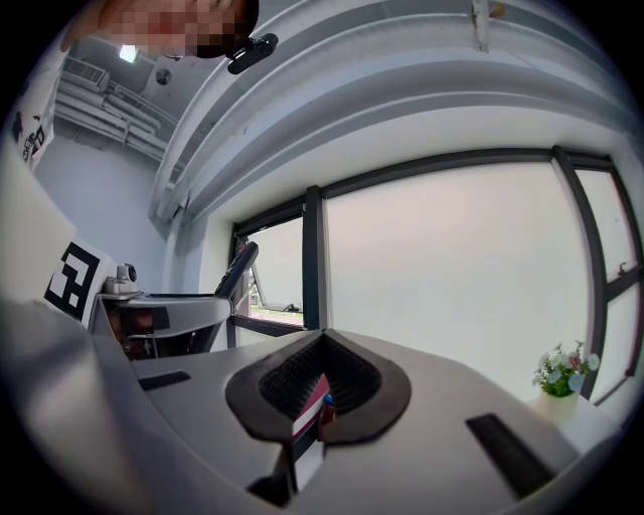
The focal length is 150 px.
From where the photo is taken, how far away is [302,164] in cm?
71.1

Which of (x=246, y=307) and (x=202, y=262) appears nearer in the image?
(x=202, y=262)

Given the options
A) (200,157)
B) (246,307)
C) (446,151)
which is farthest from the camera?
(246,307)

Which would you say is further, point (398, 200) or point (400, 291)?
point (398, 200)

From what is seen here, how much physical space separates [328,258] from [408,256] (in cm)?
41.8

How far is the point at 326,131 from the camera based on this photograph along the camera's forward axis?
624 millimetres

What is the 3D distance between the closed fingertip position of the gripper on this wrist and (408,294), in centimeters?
67.0

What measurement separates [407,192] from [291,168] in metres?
0.624

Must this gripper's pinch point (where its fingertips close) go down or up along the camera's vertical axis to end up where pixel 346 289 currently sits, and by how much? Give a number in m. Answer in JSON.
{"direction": "down", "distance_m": 0.119}

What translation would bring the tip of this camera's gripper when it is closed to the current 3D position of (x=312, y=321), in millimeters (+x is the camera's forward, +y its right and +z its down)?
(643, -56, 282)

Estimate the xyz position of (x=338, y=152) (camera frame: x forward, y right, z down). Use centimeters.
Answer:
(64.1, 6.6, -49.8)

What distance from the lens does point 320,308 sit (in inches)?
29.83

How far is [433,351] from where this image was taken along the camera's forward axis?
0.531 meters

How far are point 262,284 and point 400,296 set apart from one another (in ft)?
3.792

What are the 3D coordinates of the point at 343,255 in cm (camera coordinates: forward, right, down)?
(82.7, 10.4, -0.4)

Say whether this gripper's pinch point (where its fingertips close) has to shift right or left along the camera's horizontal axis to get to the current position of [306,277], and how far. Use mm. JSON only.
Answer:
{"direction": "left", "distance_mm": 91}

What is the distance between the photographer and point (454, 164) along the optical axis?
572 millimetres

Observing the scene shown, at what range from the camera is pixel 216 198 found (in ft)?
3.790

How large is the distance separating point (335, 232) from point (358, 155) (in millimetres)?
433

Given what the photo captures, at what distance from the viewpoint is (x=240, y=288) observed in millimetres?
1279

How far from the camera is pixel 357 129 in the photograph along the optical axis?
0.523 meters

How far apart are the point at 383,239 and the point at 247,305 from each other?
128.9 cm

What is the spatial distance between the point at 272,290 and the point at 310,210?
0.752m

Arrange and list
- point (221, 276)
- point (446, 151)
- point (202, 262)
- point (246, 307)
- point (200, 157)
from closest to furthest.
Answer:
point (446, 151), point (200, 157), point (202, 262), point (221, 276), point (246, 307)

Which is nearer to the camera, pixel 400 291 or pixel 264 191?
pixel 400 291

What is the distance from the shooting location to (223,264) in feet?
3.949

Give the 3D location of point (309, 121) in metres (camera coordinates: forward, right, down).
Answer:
(0.670, -0.084, -0.744)
